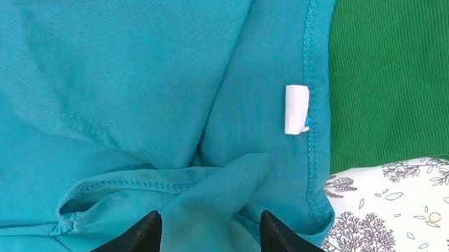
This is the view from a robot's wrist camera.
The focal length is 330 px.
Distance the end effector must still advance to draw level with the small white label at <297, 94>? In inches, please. 2.5 in.
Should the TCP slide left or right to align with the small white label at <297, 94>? Right.
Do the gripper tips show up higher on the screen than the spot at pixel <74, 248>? Yes.
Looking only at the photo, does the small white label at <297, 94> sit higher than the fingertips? Yes.
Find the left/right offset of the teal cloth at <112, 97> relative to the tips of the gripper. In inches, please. Left: 2.3 in.
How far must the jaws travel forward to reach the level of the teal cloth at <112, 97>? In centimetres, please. 7.8 cm.
